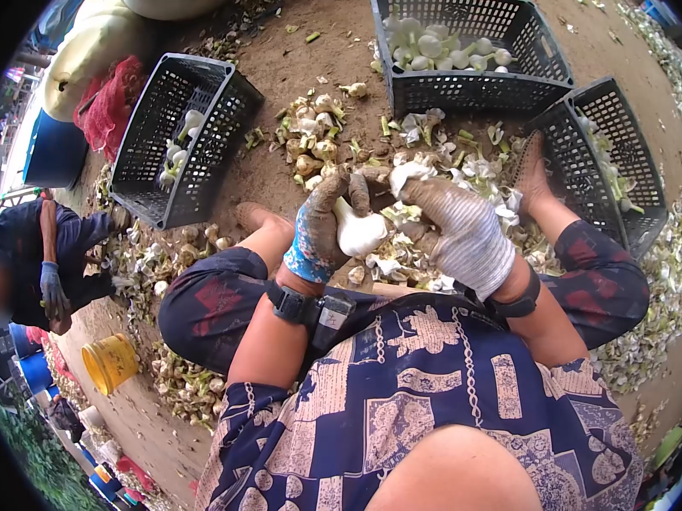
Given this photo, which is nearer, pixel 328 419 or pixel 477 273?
pixel 328 419

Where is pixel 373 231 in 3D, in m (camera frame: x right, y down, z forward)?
(0.032, -0.024, 0.254)

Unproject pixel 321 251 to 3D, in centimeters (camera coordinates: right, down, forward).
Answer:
(-2.0, -0.4, 27.2)

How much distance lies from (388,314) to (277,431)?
19.1cm

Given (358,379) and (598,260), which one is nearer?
(358,379)

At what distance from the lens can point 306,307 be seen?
296 millimetres

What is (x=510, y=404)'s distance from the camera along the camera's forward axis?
16.2 cm

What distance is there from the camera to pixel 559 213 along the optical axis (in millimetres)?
423

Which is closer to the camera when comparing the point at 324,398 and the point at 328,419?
the point at 328,419

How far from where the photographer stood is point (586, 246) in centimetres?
34.2

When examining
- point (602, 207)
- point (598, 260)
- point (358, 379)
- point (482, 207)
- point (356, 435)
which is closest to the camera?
point (356, 435)

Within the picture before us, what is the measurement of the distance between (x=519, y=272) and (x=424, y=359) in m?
0.13

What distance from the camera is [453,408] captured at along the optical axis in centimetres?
18.3

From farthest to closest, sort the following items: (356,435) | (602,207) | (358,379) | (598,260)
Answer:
(602,207) → (598,260) → (358,379) → (356,435)

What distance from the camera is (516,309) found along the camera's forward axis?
0.734 feet

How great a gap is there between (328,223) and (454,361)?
191 mm

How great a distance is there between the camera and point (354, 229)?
0.848 feet

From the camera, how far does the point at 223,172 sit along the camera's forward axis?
0.70m

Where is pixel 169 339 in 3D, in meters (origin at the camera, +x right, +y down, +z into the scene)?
(-0.240, 0.114, 0.293)

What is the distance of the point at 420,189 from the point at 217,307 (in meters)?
0.29

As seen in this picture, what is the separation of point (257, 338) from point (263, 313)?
3.1 centimetres

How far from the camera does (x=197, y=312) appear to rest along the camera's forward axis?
305 mm

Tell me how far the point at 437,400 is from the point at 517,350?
10.3 cm
